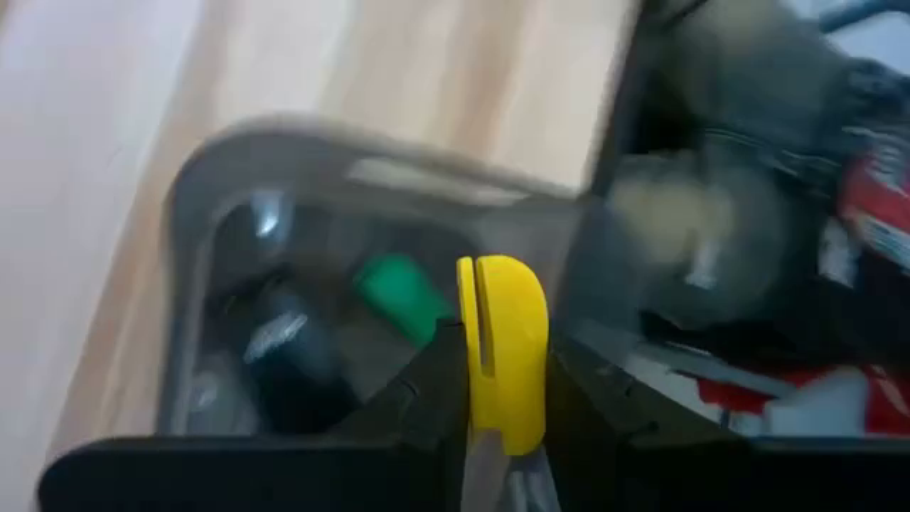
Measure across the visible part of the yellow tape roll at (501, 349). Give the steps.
True size ~ 4.0 cm
Edges: (499, 255), (517, 455)
Size in the image = sqrt((517 - 499)**2 + (455 - 255)**2) = 201 px
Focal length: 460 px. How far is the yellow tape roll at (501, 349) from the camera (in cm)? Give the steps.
Distance = focal length * true size / size in the image = 460 * 4.0 / 201 = 9.2 cm
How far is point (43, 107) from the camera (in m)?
0.178
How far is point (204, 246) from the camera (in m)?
0.191
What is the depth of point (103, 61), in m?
0.186
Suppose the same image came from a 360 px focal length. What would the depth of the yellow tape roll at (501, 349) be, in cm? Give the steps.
Distance = focal length * true size / size in the image = 360 * 4.0 / 201 = 7.2 cm
